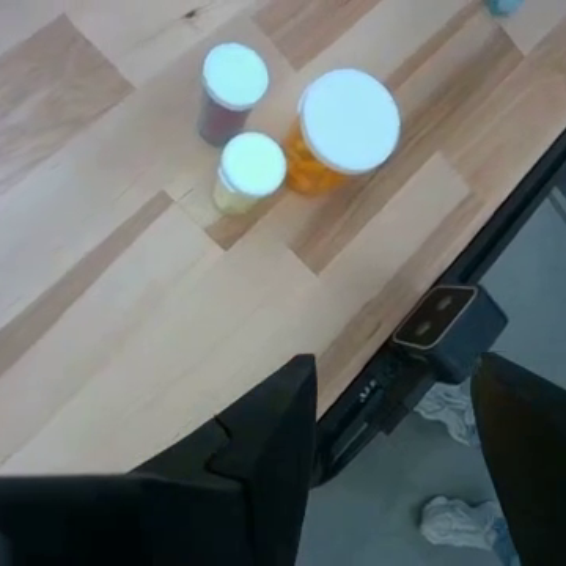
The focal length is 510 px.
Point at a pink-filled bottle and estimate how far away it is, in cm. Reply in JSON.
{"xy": [236, 73], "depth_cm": 20.9}
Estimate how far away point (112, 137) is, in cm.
24.7
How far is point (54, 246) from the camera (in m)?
0.235
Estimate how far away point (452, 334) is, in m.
0.244
